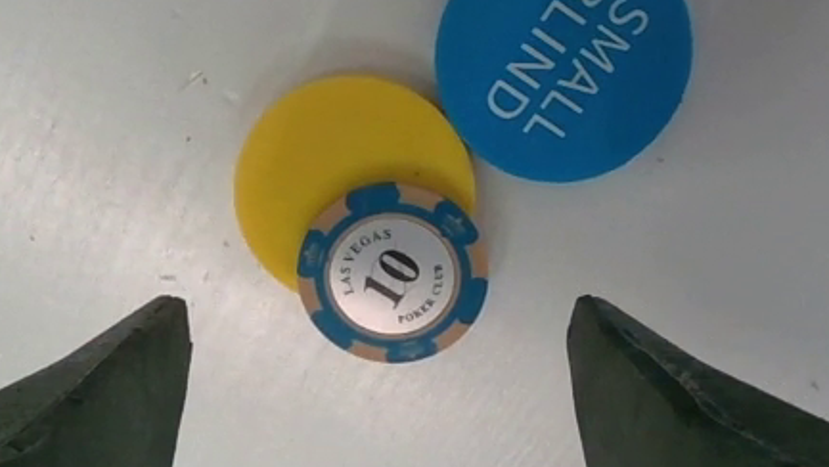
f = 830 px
the blue disc seen at (563,33) L/R:
Right.
gripper tip distance to the chip seen at (395,255):
2.2 cm.
the yellow disc seen at (349,134) left/right from fingers:
Left: 0.6 cm.
